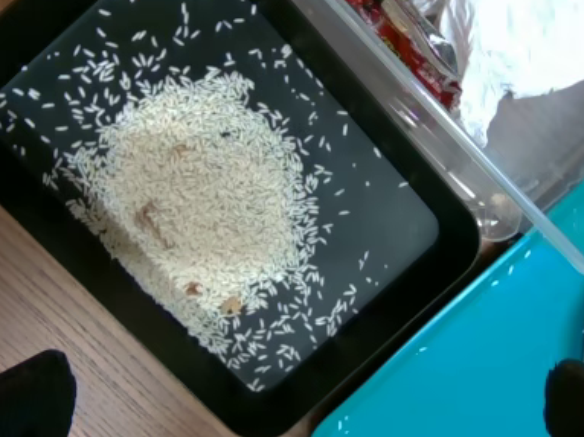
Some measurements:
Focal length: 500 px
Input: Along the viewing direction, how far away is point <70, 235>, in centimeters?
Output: From where the picture was taken, point <70, 235> is about 30.8cm away.
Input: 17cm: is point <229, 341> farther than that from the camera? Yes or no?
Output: yes
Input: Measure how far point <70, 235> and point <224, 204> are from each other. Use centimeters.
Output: Straight-line distance, point <70, 235> to point <224, 204>: 9.5cm.
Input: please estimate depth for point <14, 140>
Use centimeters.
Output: Relative to the camera, point <14, 140> sits at a depth of 30.1cm.
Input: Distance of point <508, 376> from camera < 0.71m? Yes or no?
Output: yes
